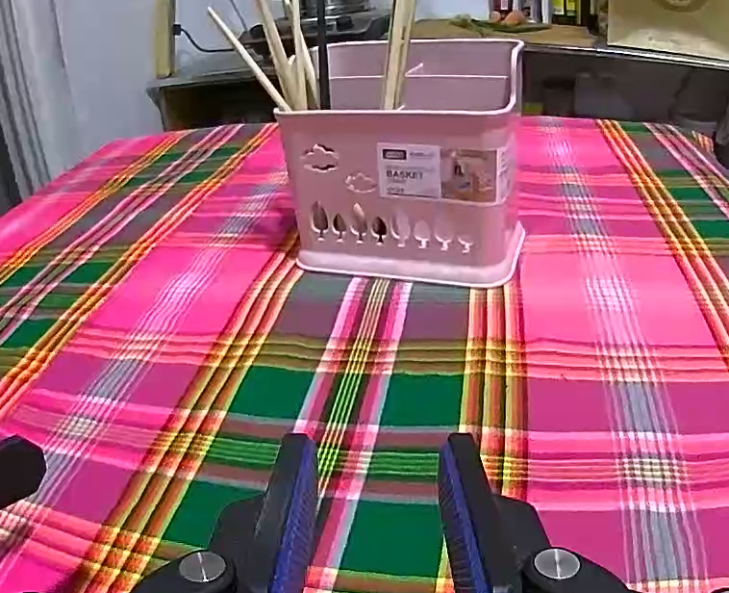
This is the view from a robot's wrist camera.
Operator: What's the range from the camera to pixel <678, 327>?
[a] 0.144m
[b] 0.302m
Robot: [b] 0.302m
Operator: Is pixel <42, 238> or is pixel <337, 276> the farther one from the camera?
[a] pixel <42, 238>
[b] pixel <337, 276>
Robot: [a] pixel <42, 238>
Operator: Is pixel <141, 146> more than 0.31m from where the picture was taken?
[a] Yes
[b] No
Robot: [a] Yes
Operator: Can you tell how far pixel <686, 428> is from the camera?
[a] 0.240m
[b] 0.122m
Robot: [a] 0.240m
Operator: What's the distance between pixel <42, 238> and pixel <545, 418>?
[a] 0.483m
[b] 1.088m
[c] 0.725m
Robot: [a] 0.483m
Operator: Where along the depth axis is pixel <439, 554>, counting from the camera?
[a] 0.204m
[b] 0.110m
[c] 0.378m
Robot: [a] 0.204m
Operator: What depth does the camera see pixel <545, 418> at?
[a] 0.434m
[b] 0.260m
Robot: [b] 0.260m
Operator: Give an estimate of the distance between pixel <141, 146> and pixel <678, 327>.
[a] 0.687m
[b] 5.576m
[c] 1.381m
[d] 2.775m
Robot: [a] 0.687m
